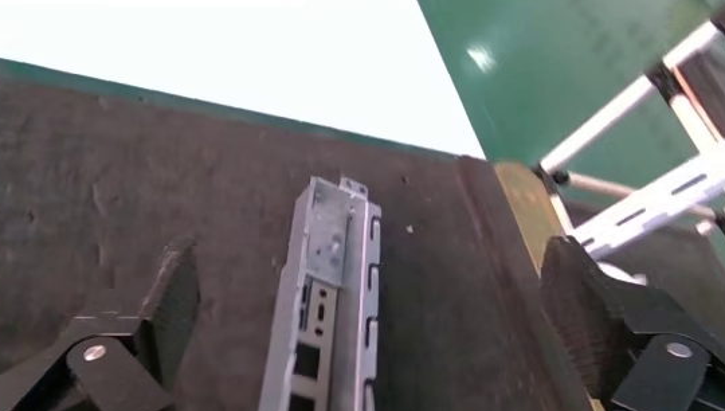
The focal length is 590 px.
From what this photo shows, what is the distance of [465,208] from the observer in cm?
32.5

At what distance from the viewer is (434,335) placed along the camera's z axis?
0.845 feet

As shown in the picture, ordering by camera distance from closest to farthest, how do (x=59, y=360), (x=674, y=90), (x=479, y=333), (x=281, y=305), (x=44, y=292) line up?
(x=59, y=360)
(x=44, y=292)
(x=281, y=305)
(x=479, y=333)
(x=674, y=90)

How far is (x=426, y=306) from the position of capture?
26.6 centimetres

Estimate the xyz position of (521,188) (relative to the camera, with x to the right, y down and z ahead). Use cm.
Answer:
(9.4, -1.0, 35.4)

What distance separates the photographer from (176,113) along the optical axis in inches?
9.92

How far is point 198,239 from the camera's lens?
8.66 inches

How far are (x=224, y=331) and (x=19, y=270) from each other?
6.9 cm

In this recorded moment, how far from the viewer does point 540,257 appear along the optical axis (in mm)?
323

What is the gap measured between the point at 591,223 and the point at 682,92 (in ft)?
1.856

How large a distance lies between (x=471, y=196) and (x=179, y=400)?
0.204 meters

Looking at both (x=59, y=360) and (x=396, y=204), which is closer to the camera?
(x=59, y=360)

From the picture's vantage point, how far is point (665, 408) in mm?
92

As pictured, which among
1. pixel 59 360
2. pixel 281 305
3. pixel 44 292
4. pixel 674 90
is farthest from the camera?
pixel 674 90

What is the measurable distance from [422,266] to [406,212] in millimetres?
31

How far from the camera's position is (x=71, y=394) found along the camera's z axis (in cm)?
10.1

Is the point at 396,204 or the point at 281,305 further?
the point at 396,204

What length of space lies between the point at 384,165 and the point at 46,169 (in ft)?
0.536

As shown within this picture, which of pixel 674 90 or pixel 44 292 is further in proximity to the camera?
pixel 674 90

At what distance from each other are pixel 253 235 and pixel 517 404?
13.9 centimetres

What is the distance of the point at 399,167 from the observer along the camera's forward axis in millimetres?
316

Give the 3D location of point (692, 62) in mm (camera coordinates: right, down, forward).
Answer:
(515, -223, 943)

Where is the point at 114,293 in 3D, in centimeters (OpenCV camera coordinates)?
(-8.3, 2.9, 18.9)
